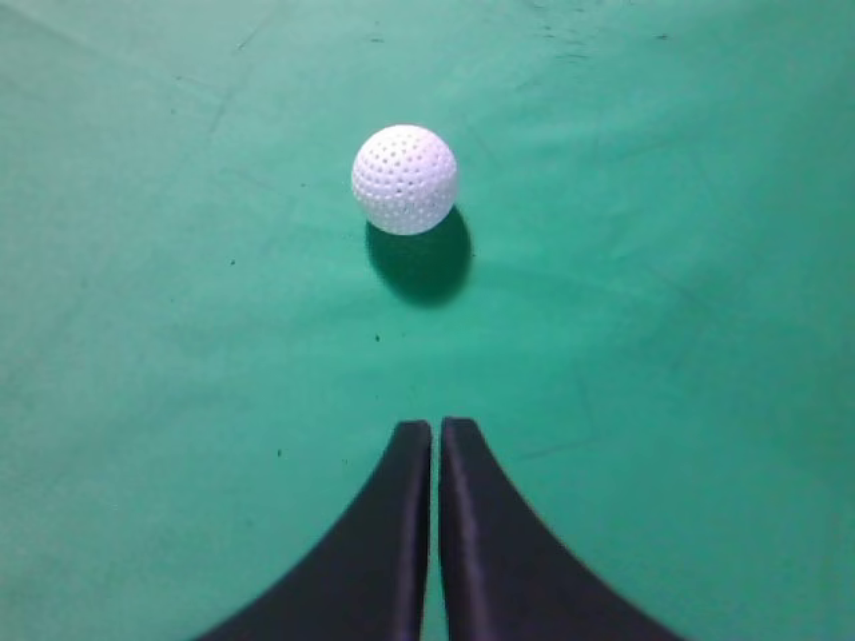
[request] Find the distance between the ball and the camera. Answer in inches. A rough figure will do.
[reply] 9 inches
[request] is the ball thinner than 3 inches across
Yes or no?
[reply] yes
